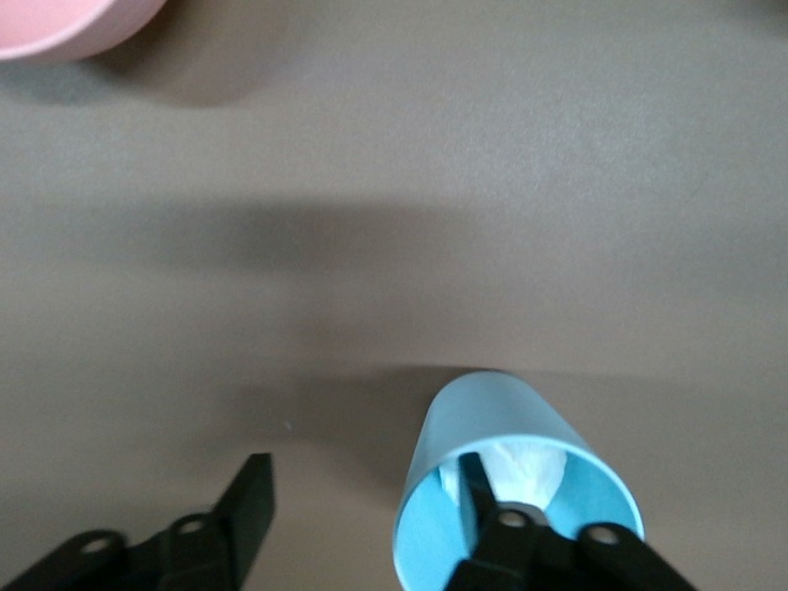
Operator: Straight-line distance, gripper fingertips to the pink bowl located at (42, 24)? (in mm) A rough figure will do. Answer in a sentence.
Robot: I estimate 214 millimeters.
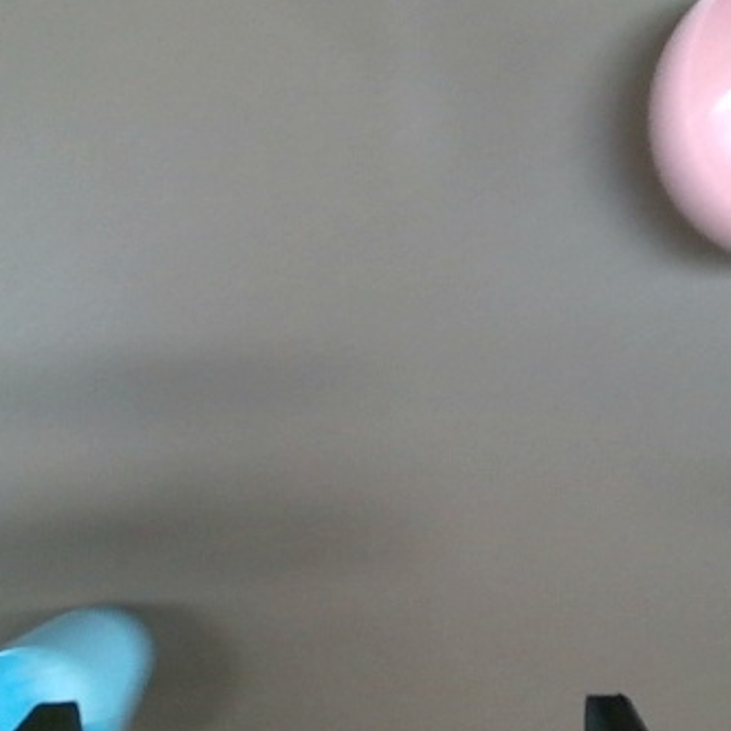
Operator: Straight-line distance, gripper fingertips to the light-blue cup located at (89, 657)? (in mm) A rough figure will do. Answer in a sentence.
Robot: I estimate 283 millimeters.
